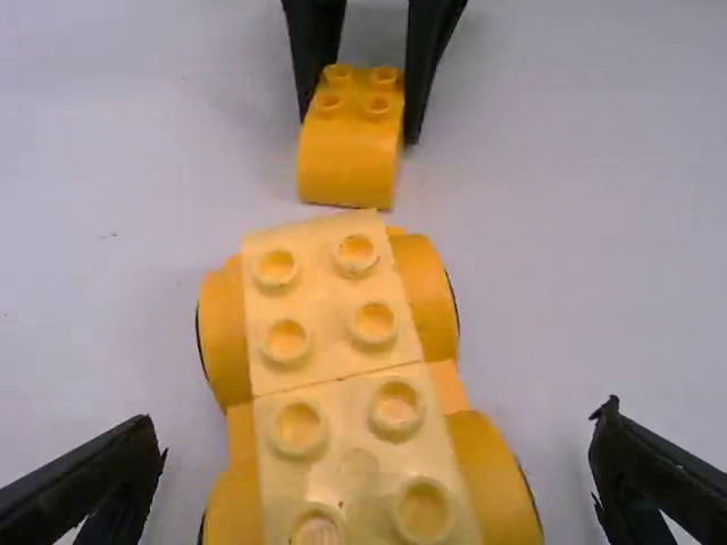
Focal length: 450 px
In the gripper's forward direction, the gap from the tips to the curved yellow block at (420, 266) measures 0.02 metres.
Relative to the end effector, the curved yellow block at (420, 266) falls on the right.
